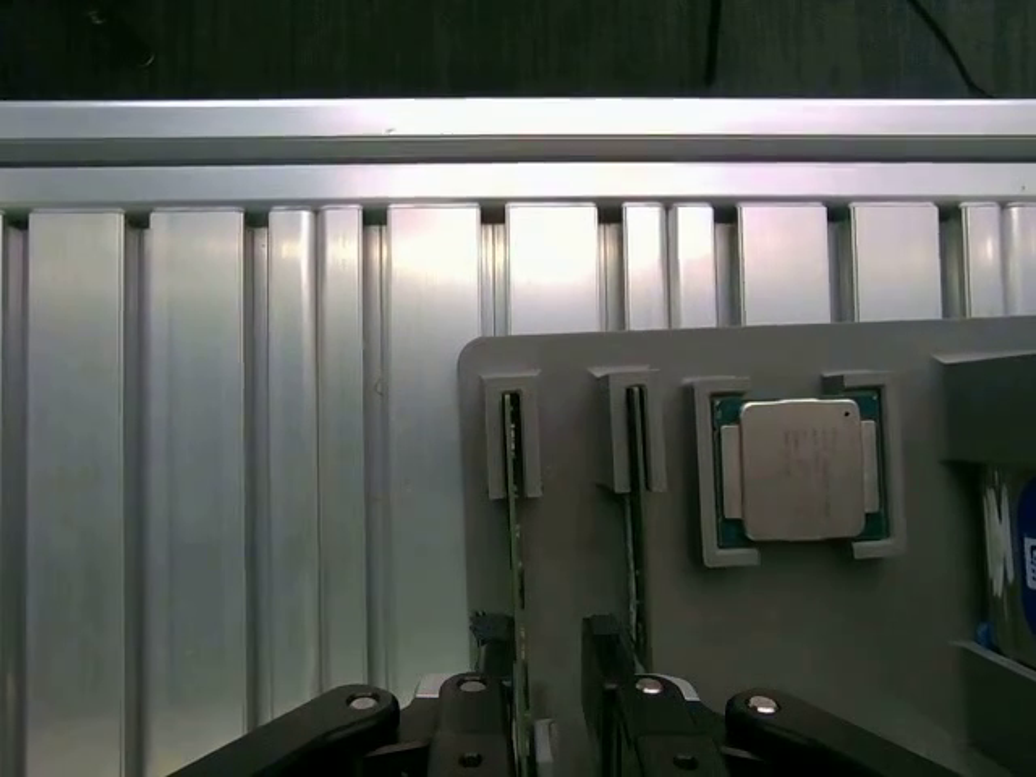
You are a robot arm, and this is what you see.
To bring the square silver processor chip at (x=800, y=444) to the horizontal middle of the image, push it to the left.
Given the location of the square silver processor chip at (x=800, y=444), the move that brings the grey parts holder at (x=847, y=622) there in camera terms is 21 millimetres to the left, 59 millimetres up and 12 millimetres back.
